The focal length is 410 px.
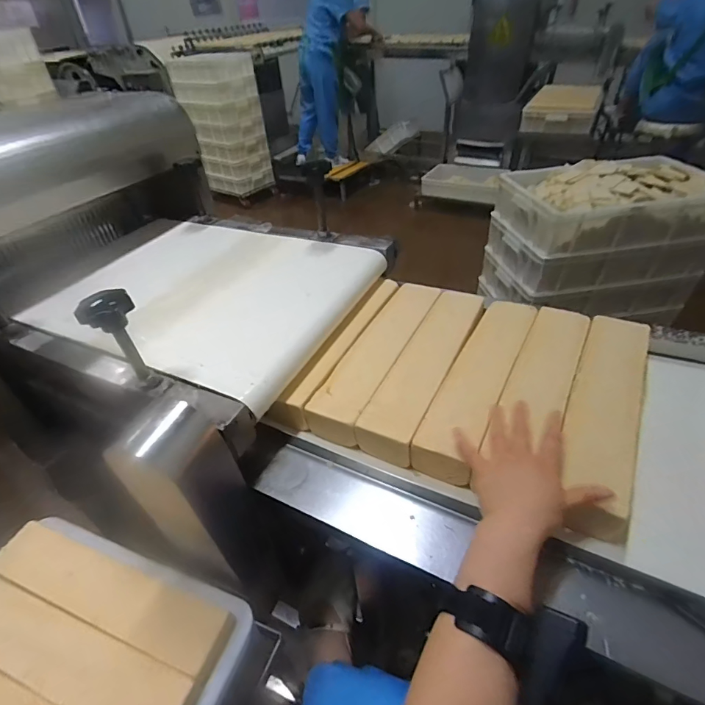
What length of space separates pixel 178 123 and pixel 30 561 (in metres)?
0.868

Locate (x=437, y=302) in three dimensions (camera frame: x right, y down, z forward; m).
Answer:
(0.144, -0.082, 0.719)

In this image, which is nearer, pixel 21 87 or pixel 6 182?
pixel 6 182

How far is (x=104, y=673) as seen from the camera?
0.436 metres

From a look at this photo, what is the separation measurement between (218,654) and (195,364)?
367 millimetres

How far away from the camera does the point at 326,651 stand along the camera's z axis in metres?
0.639

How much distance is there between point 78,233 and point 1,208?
0.282m

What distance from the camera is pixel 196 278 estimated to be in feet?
2.615

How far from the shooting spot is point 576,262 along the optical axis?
119.8 cm

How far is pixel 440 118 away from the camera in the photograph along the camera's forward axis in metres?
2.541

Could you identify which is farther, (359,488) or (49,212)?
(49,212)

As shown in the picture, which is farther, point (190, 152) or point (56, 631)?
point (190, 152)

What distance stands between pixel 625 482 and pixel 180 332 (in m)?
0.608

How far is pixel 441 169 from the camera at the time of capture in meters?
2.617

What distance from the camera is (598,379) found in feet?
1.696

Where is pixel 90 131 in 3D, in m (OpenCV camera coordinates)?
(-0.492, -0.410, 0.790)

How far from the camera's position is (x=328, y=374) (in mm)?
602

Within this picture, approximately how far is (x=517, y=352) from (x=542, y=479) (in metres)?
0.239

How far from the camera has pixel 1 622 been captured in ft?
1.566

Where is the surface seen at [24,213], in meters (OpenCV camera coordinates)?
(-0.582, -0.243, 0.732)

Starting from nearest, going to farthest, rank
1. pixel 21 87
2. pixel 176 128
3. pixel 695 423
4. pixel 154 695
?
pixel 154 695 < pixel 695 423 < pixel 176 128 < pixel 21 87

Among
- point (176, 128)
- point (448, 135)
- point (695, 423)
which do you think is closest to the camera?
point (695, 423)

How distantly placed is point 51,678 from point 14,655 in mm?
60
